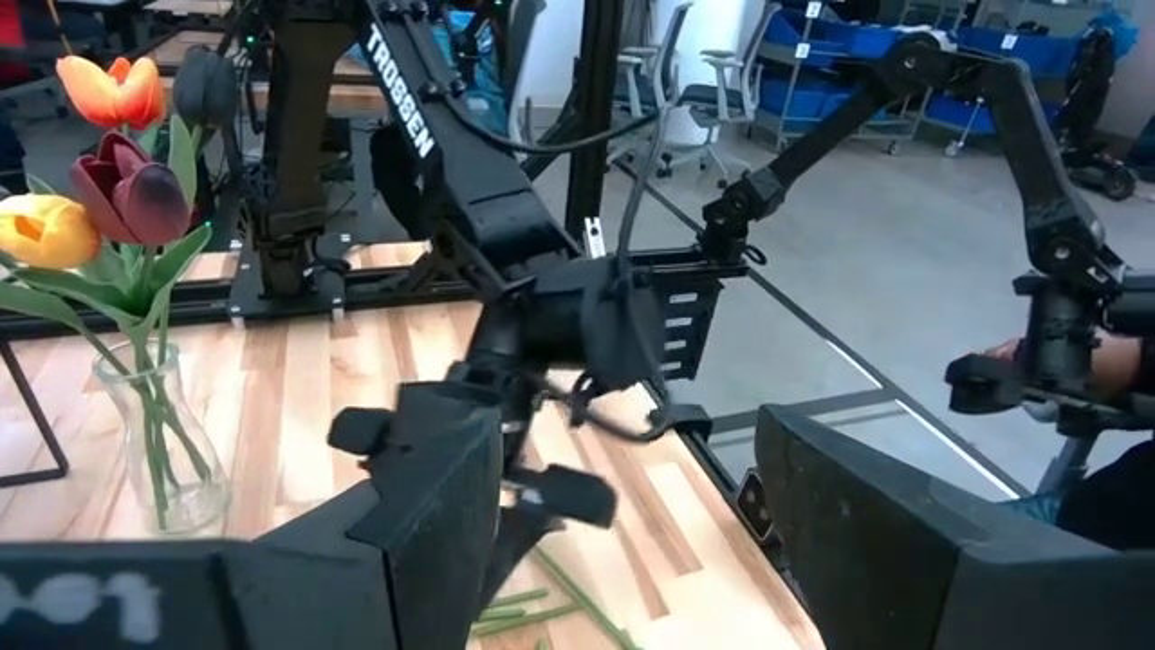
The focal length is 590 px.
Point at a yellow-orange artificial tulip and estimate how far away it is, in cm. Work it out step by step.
Pixel: (49, 237)
Opposite edges: (50, 195), (50, 268)
Span in pixels = 268 − 195 = 73 px
True span ≈ 2.9 cm
Distance from the camera = focal length × true span / span in pixels = 590 × 2.9 / 73 = 23.4 cm
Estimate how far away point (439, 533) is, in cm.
7.1
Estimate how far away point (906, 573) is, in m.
0.07
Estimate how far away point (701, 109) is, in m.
3.76
